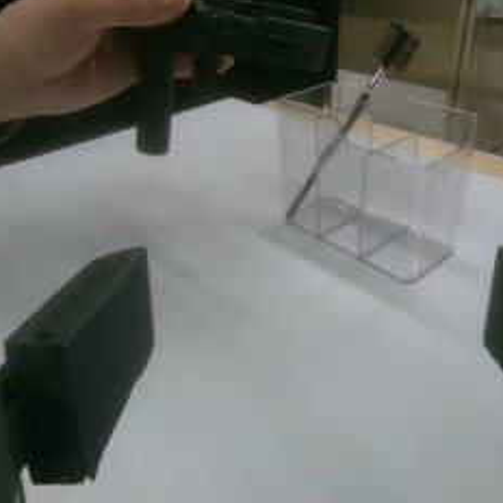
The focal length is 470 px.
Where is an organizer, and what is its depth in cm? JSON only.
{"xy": [380, 161], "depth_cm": 28.5}
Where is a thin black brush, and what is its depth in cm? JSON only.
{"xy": [397, 35], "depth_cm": 29.1}
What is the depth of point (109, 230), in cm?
39.3
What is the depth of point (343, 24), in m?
1.894
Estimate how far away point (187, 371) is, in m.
0.263
